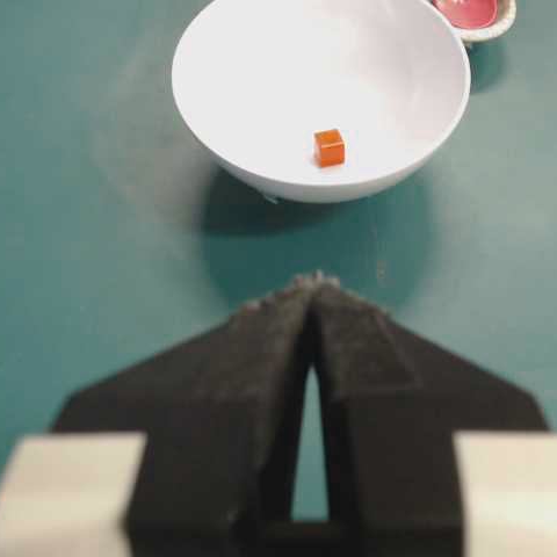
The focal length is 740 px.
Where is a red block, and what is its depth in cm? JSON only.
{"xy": [328, 146], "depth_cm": 31.9}
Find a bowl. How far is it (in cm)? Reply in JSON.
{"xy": [262, 69], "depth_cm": 34.4}
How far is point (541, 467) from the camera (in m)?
0.07
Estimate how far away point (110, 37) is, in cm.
37.9
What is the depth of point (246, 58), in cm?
33.8
